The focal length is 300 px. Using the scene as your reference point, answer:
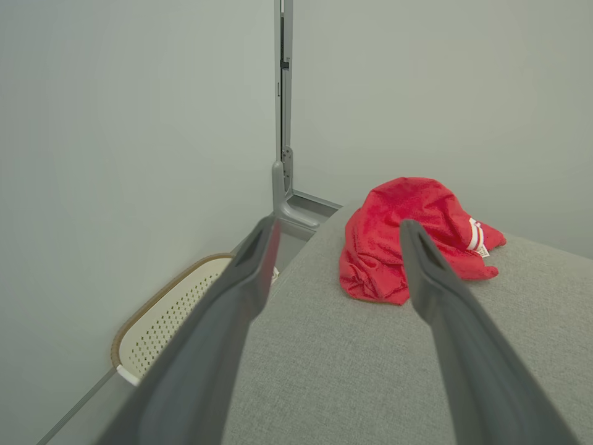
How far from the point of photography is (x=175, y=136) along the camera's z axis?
534 millimetres

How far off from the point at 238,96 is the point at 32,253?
0.45m

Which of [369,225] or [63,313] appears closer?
[369,225]

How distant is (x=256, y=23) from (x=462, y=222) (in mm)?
578

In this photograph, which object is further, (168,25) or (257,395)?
(168,25)

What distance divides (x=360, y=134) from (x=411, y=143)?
0.15 m

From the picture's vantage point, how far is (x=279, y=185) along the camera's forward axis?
0.90m

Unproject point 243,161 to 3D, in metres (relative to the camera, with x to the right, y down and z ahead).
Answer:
(-0.126, -0.147, 0.734)

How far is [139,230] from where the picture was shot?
531 mm

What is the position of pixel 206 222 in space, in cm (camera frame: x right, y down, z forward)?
(-19.4, 0.0, 68.1)

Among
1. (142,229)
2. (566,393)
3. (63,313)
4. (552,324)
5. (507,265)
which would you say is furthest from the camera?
(142,229)

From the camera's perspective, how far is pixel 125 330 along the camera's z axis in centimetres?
54.6

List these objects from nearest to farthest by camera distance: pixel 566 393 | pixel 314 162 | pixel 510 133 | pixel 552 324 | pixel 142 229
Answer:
pixel 566 393 < pixel 552 324 < pixel 142 229 < pixel 510 133 < pixel 314 162

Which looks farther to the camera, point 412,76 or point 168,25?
point 412,76

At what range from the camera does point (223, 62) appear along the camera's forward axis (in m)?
0.58

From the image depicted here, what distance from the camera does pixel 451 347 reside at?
0.06 meters

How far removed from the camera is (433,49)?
638mm

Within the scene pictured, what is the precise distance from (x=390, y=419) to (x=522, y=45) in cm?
72.9

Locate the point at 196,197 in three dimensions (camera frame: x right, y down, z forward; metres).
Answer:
(-0.200, -0.051, 0.627)

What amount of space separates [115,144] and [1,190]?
5.58 inches

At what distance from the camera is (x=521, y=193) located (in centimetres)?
69.7

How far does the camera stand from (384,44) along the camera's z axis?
684mm

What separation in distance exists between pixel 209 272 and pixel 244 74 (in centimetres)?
43.6
